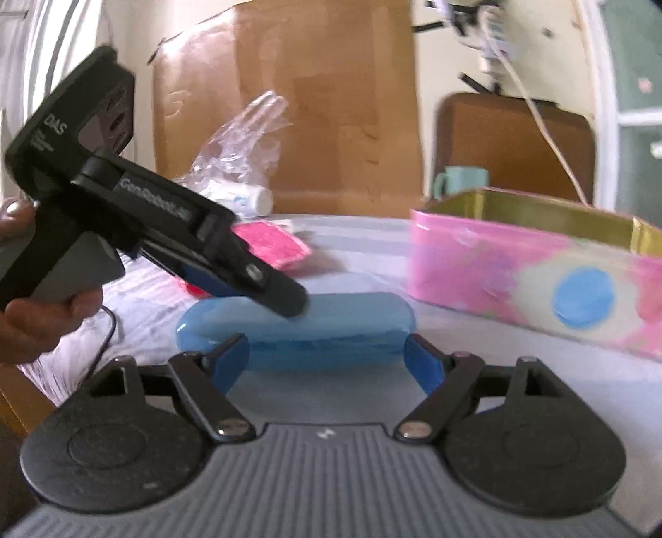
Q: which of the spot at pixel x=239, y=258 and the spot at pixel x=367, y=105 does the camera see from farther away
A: The spot at pixel x=367, y=105
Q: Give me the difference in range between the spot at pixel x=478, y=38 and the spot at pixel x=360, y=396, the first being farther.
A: 301 millimeters
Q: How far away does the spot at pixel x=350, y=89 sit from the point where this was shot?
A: 598 millimeters
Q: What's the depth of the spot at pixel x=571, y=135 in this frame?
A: 457 millimeters
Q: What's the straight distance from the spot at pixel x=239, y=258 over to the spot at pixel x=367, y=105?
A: 603 millimeters
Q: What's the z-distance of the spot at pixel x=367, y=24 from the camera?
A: 520 millimeters
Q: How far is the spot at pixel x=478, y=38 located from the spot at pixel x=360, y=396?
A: 703 millimeters
